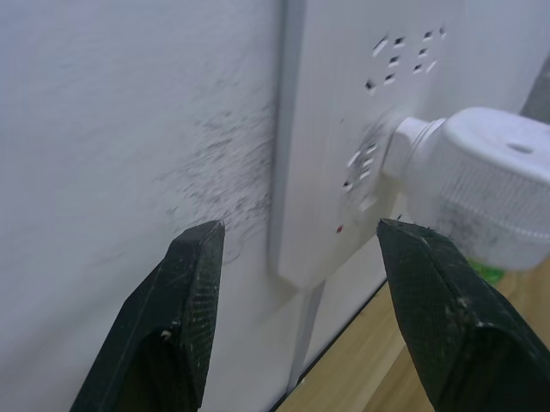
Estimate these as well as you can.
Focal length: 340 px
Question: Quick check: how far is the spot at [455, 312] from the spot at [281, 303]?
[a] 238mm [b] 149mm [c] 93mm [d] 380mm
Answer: b

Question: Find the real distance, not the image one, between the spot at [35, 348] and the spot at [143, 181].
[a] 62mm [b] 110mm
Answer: a

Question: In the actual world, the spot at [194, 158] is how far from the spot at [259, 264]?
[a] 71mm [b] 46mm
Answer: a

